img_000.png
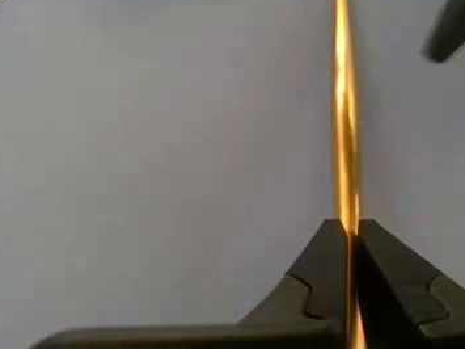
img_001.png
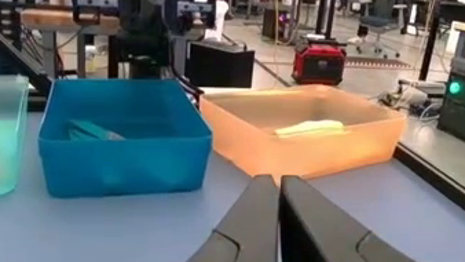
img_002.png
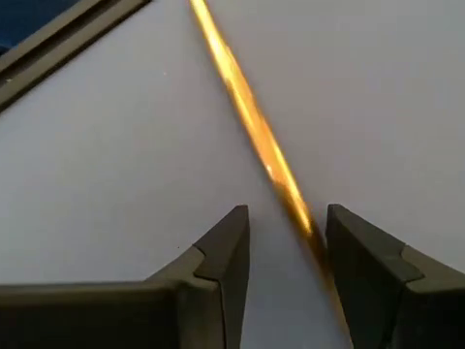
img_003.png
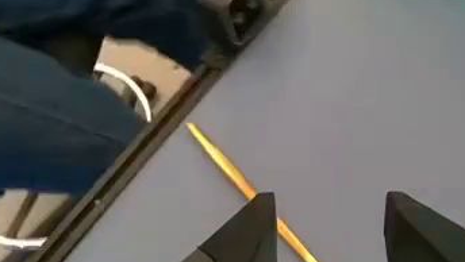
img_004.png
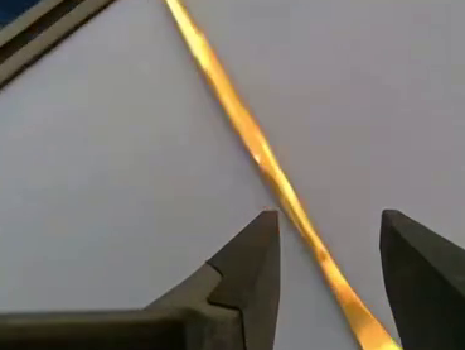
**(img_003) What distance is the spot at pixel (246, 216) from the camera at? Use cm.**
9.3 cm

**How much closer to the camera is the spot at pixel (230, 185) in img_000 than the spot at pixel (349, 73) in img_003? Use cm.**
19.0 cm

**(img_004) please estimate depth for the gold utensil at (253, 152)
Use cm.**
17.3 cm

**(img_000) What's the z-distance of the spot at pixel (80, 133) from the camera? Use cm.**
16.2 cm

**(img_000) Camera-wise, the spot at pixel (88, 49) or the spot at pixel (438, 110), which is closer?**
the spot at pixel (438, 110)

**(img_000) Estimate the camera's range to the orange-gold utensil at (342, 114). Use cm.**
14.7 cm

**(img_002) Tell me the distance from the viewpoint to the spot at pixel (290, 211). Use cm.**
11.8 cm

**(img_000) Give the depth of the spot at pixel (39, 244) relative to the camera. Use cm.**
15.1 cm

